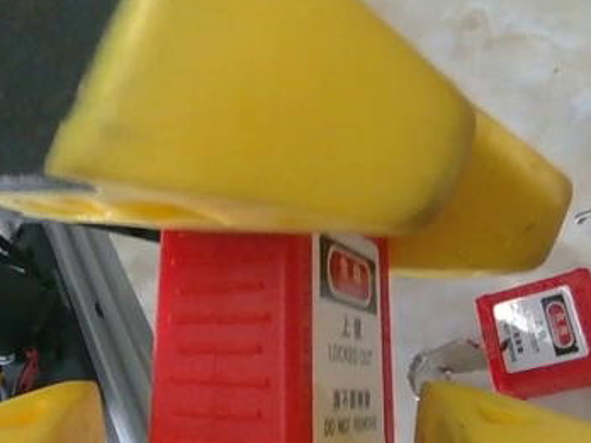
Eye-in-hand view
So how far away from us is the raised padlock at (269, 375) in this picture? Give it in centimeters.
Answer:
7.6 centimeters
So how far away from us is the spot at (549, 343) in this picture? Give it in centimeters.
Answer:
25.6 centimeters
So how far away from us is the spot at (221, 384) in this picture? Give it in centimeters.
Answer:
7.8 centimeters
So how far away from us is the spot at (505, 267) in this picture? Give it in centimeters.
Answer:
10.1 centimeters
